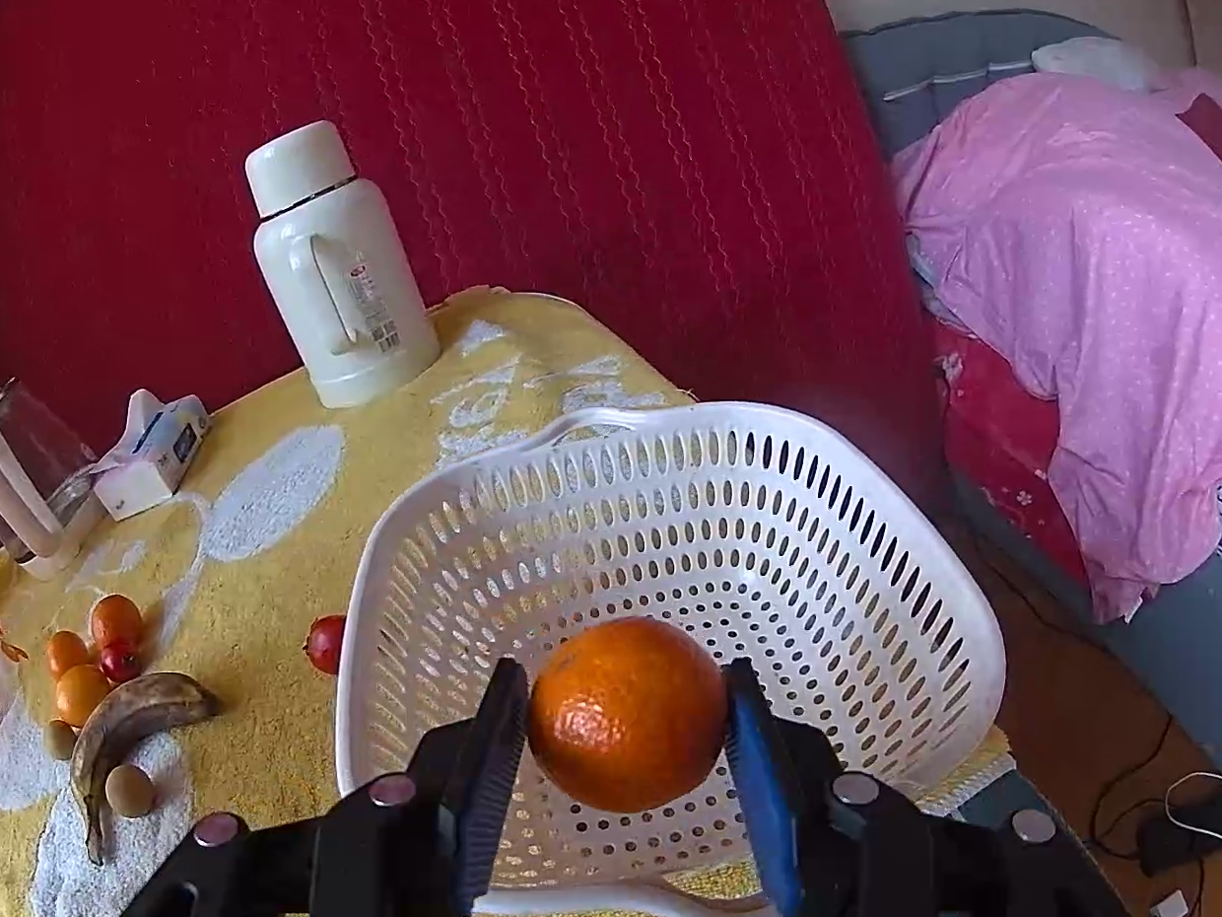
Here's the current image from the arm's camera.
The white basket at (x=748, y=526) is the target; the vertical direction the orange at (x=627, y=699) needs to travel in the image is up.
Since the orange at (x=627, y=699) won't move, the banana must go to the right in the image to meet it.
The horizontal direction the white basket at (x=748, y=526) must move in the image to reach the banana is left.
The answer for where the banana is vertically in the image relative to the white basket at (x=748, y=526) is down.
